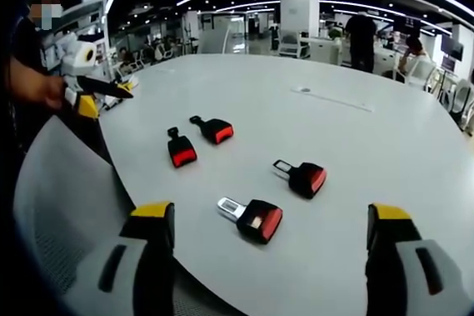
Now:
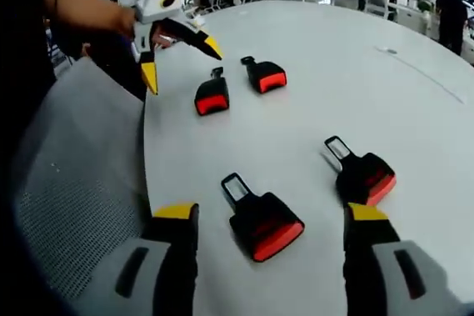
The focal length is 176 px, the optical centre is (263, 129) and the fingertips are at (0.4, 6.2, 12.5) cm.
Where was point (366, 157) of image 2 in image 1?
[301, 166]
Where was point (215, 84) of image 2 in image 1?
[180, 142]
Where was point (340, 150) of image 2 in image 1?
[284, 167]
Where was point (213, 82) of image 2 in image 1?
[177, 141]
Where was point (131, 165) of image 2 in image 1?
[120, 211]
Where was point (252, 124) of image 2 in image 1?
[219, 166]
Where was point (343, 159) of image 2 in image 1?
[289, 171]
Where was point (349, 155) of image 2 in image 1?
[291, 168]
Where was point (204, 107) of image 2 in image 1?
[178, 160]
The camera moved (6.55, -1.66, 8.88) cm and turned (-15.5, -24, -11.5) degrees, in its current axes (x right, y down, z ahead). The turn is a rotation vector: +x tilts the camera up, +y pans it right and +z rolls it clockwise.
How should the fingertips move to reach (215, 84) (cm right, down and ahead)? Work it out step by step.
In image 1: (180, 142)
Lens distortion: too large to triangulate
Depth by eye ≈ 26.8 cm
Right of the camera ≈ -7.7 cm
Down from the camera ≈ -7.1 cm
Offset = (right, down, depth) - fingertips = (-7.7, -7.1, 26.8) - (0.4, 6.2, 12.5) = (-8.1, -13.3, 14.3) cm
Would the fingertips close on that exact spot? no
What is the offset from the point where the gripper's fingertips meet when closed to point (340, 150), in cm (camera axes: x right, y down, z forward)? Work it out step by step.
In image 1: (284, 167)
Lens distortion: too large to triangulate
Depth by eye ≈ 18.1 cm
Right of the camera ≈ 8.5 cm
Down from the camera ≈ 2.4 cm
Offset = (right, down, depth) - fingertips = (8.5, 2.4, 18.1) - (0.4, 6.2, 12.5) = (8.1, -3.8, 5.6) cm
Would the fingertips close on that exact spot? no
